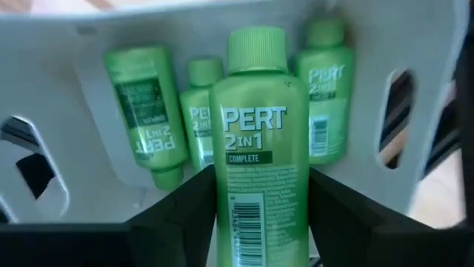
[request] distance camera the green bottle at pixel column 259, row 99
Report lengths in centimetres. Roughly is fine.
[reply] 8 centimetres
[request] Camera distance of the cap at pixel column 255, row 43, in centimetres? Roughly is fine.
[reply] 8 centimetres
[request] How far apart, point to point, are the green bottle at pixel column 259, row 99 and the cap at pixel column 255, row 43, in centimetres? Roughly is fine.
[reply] 2 centimetres
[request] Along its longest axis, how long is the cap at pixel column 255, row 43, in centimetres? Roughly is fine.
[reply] 2 centimetres
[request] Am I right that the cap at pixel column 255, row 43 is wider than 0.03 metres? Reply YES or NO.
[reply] NO
